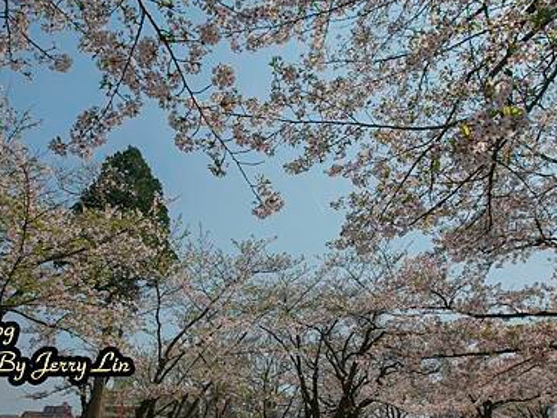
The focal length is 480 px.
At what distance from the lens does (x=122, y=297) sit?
17774 mm

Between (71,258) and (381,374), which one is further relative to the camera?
(381,374)

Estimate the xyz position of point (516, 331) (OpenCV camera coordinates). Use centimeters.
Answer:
(471, 244, 946)

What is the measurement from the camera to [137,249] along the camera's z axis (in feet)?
38.4

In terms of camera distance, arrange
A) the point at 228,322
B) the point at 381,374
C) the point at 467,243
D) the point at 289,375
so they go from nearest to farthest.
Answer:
the point at 467,243
the point at 228,322
the point at 381,374
the point at 289,375

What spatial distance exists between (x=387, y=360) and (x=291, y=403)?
85.2 feet

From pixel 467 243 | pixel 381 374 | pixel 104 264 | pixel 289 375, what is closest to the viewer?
pixel 467 243

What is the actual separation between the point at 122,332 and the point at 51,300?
10.9ft

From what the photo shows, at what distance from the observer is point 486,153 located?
3.98m

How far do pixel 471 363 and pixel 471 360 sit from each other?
0.27m

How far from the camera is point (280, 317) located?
786 inches

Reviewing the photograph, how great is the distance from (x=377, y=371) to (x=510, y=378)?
33.0 ft

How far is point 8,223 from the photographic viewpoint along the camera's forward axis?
878 cm

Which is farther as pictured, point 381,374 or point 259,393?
point 259,393

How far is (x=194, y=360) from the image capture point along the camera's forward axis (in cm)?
1587

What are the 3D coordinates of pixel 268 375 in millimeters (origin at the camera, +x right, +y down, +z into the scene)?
(-735, 12551, 35395)

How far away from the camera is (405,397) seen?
83.7 ft

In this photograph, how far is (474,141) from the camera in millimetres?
3785

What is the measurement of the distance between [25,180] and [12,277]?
7.06 feet

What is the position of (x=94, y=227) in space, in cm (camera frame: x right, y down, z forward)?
(-407, 42, 1046)

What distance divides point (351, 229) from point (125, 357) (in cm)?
798

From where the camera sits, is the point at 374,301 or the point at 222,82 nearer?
the point at 222,82

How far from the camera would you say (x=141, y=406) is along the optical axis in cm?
1320
